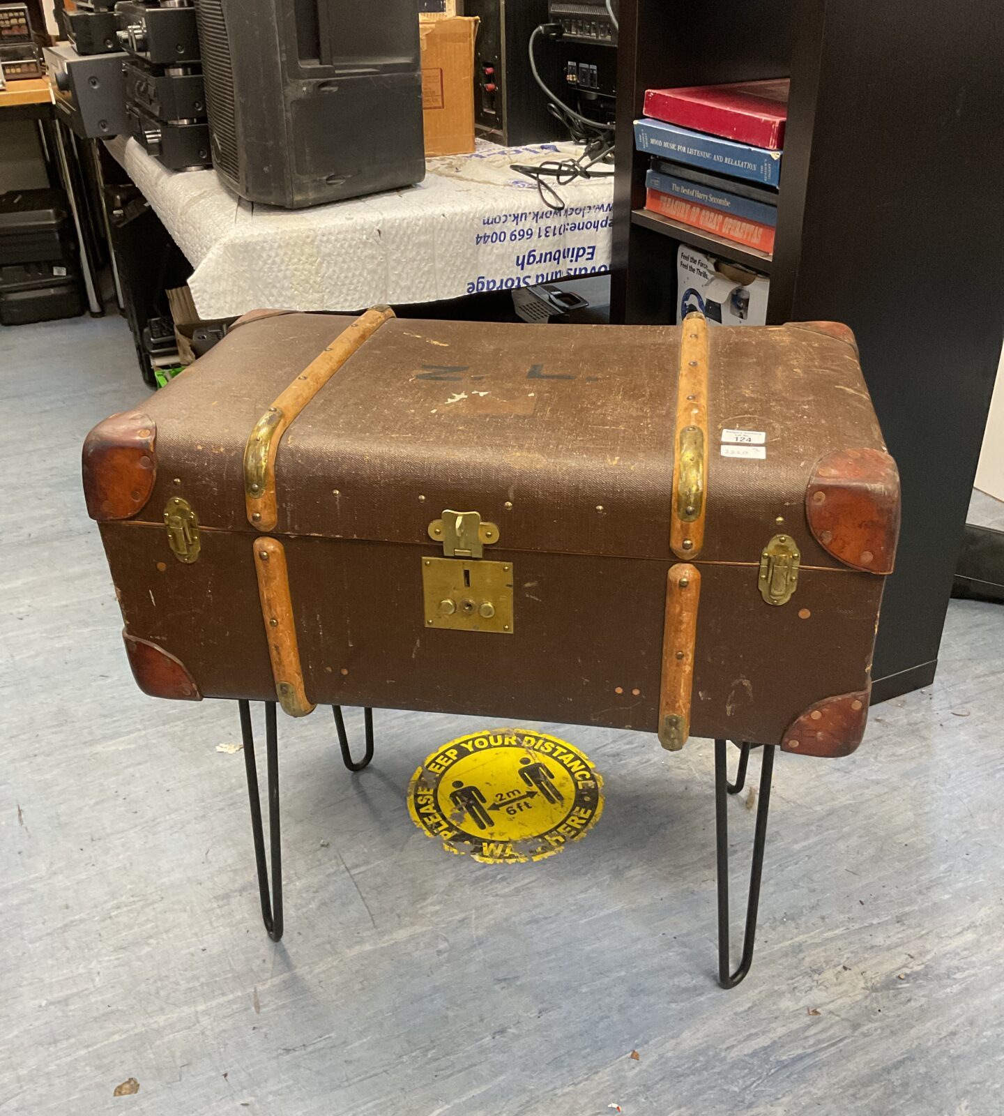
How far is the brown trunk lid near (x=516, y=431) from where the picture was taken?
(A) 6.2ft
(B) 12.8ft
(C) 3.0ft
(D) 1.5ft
(A) 6.2ft
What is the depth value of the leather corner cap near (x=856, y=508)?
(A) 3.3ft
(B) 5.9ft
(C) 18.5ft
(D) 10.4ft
(B) 5.9ft
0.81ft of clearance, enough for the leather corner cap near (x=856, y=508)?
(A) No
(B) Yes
(B) Yes
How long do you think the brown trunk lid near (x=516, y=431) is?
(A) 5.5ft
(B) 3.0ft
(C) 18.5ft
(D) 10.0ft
(B) 3.0ft
